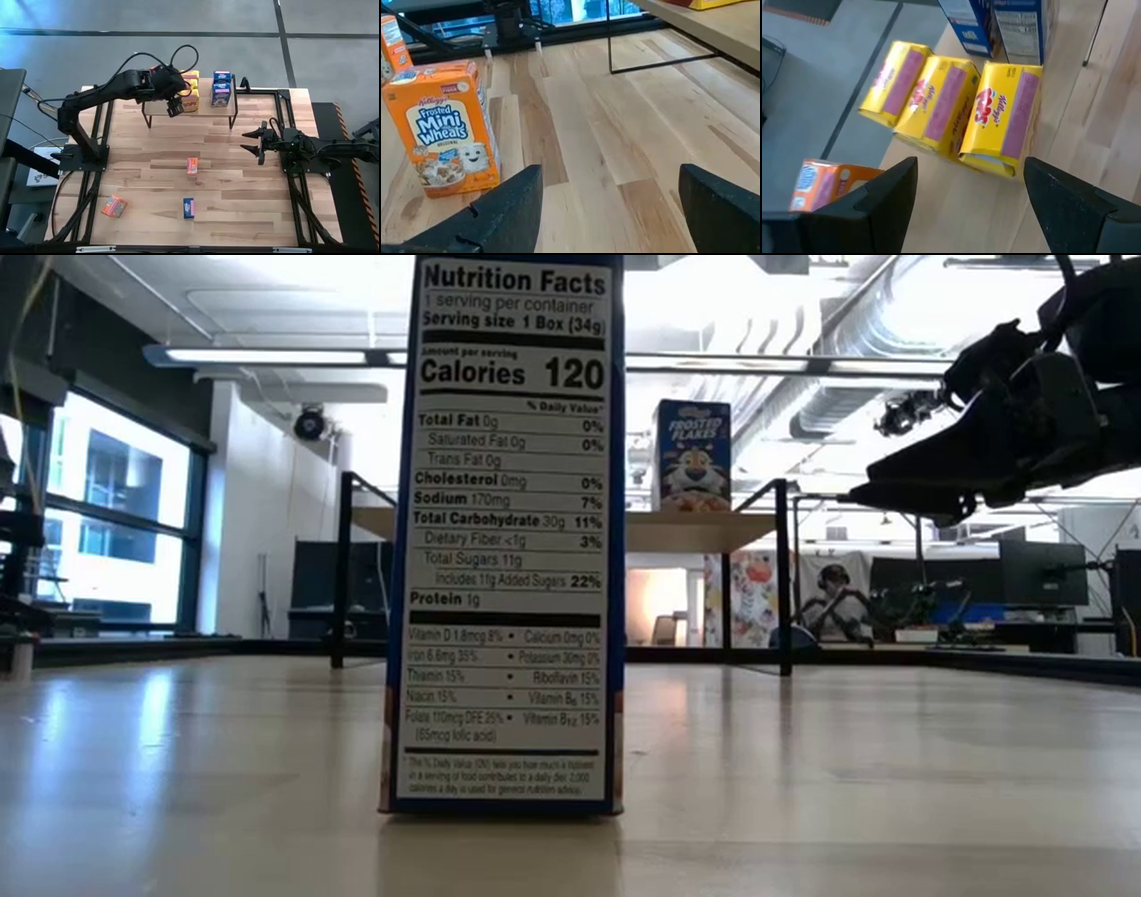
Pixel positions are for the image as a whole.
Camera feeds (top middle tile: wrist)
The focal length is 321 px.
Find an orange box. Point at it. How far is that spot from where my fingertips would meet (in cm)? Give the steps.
Where the fingertips would meet: at (616, 176), depth ≈ 10.9 cm
Orange box: at (445, 127), depth ≈ 28.4 cm
Forward = object depth − fingertip depth = 28.4 − 10.9 = 17.5 cm
Right of the fingertips ≈ -13.5 cm
Down from the fingertips ≈ -1.4 cm
Distance = √(forward² + right² + down²) = √(17.5² + (-13.5)² + (-1.4)²) = 22.1 cm
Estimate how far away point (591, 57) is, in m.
0.629
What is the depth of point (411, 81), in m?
0.261
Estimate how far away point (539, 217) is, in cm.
10.0
